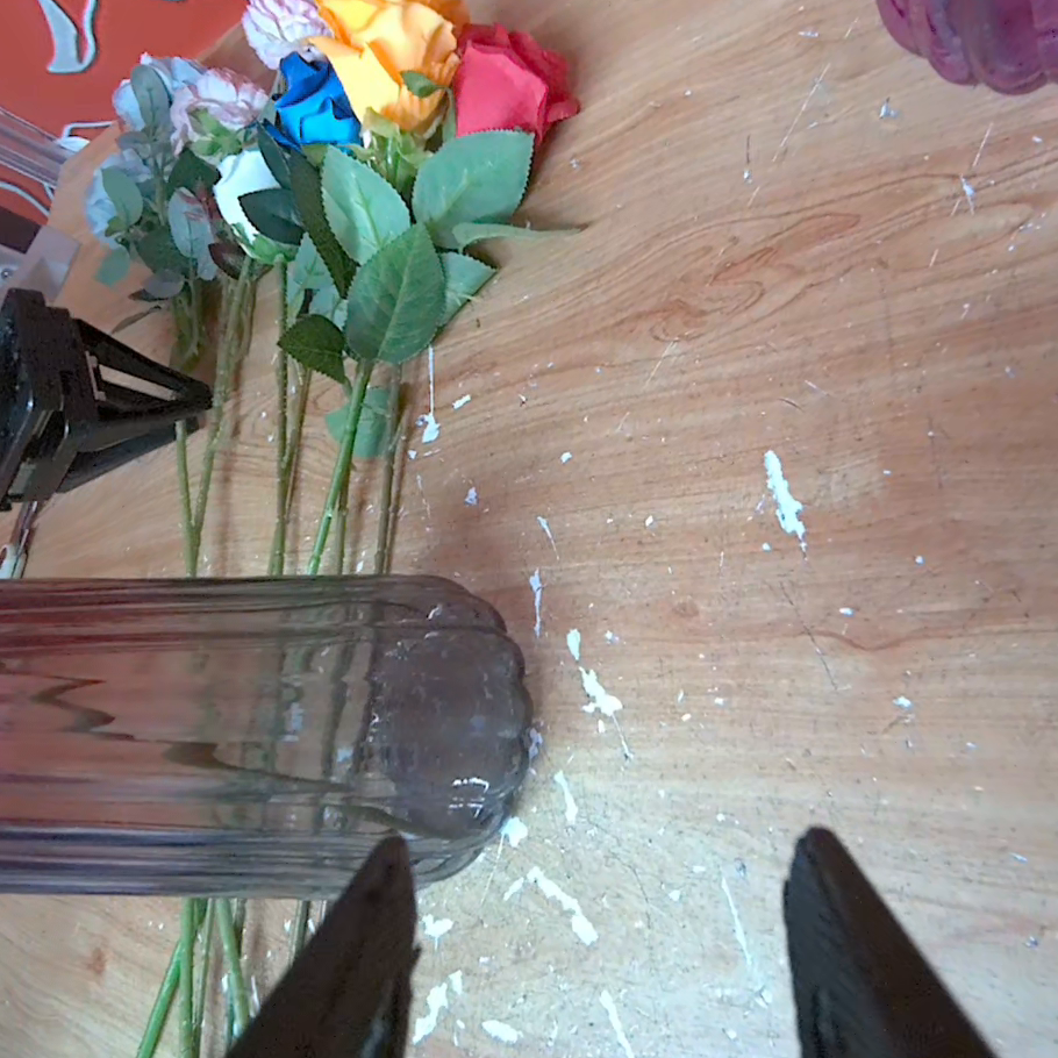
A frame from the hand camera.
**Estimate the distance between the camera and the small red rose. (in cm)**
33.0 cm.

**Camera distance of the stem at [334, 498]? (in cm)**
36.5 cm.

**How far would I have to move to get from the small red rose at [512, 86] to the stem at [334, 498] in a straight line? (in cm)**
19.0 cm.

**Set the gripper width for the small red rose: how wide is it? (in cm)**
4.8 cm.

